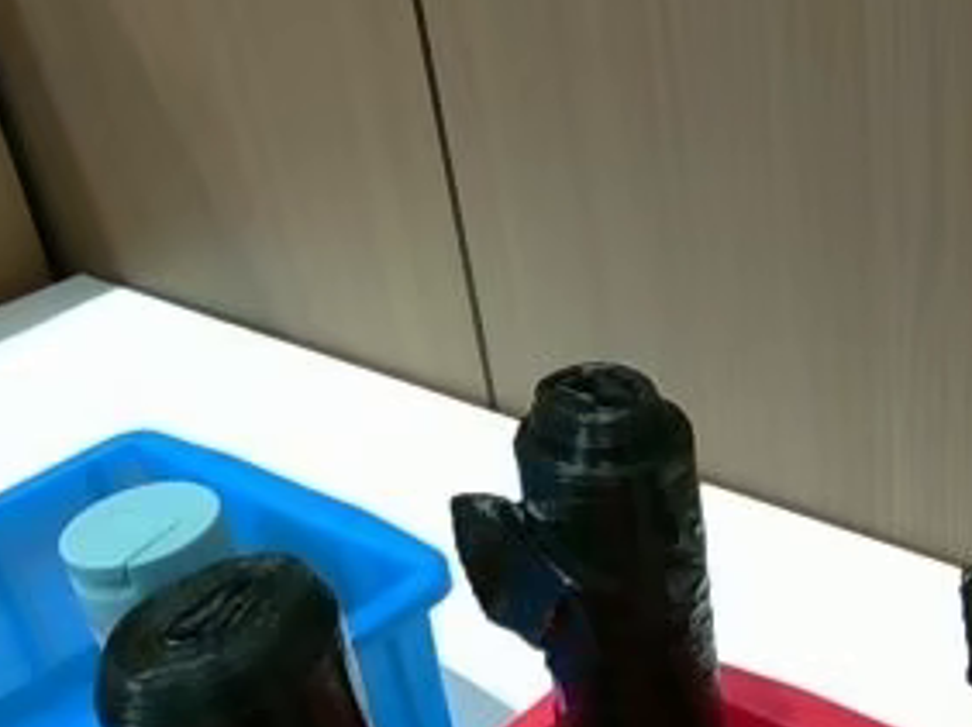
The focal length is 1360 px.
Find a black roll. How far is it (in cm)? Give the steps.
Location: (587, 566)
Endpoints: (487, 612), (706, 580)
Apparent span = √((706 − 487)² + (612 − 580)²) = 221 px
True span ≈ 4.9 cm
Depth = focal length × true span ÷ apparent span = 1360 × 4.9 ÷ 221 = 30.2 cm
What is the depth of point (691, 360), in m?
0.540
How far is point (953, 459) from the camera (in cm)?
47.7
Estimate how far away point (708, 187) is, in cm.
49.2
